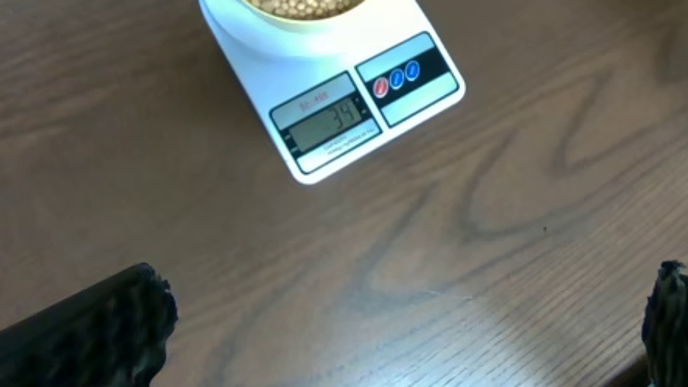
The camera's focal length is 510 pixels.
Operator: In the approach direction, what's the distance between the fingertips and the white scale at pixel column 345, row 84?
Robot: 11.2 inches.
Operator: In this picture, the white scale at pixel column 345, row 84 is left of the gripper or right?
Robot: Left.
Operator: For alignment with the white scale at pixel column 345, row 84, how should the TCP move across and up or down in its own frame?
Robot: 2.0 inches left; 2.8 inches down.
